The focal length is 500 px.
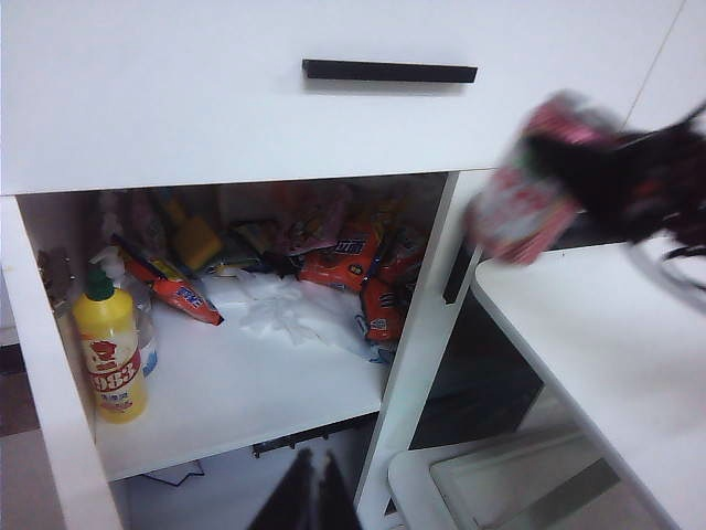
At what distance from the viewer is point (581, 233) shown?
25.43 inches

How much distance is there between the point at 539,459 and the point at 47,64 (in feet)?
2.794

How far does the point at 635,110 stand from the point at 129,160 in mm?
501

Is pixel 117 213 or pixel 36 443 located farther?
pixel 36 443

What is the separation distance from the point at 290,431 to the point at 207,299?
277 mm

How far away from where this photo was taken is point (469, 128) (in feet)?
1.529

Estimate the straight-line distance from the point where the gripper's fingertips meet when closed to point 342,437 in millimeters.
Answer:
1122

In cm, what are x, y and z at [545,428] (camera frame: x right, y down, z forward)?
(32.6, 29.0, 89.6)

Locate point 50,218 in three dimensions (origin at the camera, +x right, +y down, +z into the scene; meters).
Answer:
(-0.303, -0.047, 0.489)

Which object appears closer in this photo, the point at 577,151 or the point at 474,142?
the point at 577,151

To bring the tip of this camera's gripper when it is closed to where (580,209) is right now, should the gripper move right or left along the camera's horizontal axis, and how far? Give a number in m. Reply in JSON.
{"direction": "right", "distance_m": 0.141}

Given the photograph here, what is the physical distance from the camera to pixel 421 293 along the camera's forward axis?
60.0 centimetres

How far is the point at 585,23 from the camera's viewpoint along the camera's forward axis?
0.442 metres

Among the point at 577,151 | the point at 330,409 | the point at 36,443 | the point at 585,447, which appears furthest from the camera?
the point at 36,443

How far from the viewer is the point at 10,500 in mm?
1014

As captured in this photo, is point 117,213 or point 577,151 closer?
point 577,151

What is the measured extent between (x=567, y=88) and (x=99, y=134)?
0.408 m

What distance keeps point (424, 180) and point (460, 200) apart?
0.458m

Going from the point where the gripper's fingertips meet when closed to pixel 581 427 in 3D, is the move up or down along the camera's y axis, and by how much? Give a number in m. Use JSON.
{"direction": "down", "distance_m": 0.100}

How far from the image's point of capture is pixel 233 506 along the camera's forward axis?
0.991 metres

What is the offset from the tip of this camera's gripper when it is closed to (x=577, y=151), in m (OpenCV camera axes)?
(0.136, -0.105, 0.201)

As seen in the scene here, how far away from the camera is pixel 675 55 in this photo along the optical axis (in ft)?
1.668

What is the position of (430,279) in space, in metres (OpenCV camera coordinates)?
(0.080, 0.016, 0.588)

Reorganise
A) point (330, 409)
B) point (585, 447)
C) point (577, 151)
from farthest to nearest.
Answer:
point (585, 447), point (330, 409), point (577, 151)

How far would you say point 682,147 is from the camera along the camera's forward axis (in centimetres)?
28.0

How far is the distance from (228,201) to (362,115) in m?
0.621

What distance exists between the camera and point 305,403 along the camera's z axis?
0.730 m
